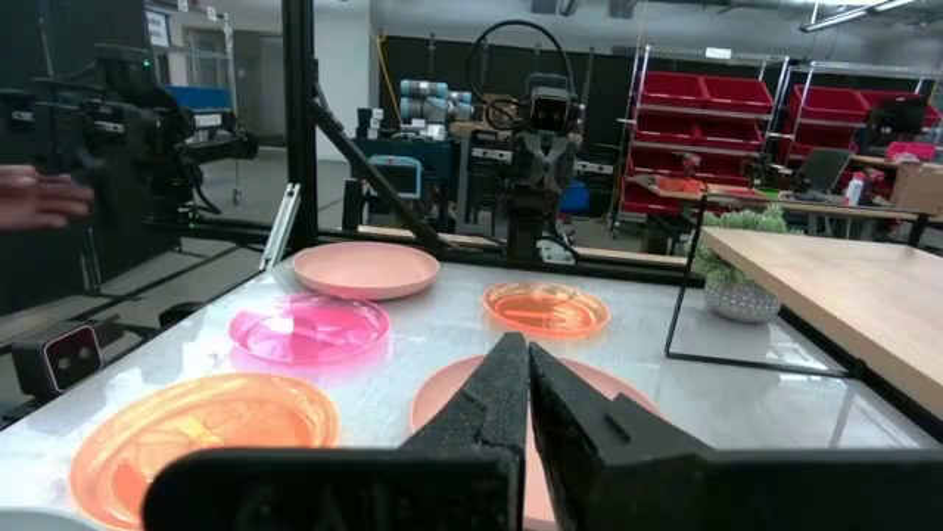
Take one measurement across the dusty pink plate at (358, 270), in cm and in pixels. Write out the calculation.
Real size ≈ 18.6 cm
Edge pixels: (295, 270), (438, 270)
Size in pixels = 438 − 295 = 143 px
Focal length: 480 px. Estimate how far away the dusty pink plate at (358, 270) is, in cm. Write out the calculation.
Depth = focal length × real size / size in pixels = 480 × 18.6 / 143 = 62.4 cm
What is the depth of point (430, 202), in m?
2.497
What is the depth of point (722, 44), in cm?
362.5
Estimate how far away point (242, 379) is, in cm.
37.9
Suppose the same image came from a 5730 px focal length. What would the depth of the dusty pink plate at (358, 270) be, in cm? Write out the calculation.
Depth = focal length × real size / size in pixels = 5730 × 18.6 / 143 = 745.3 cm
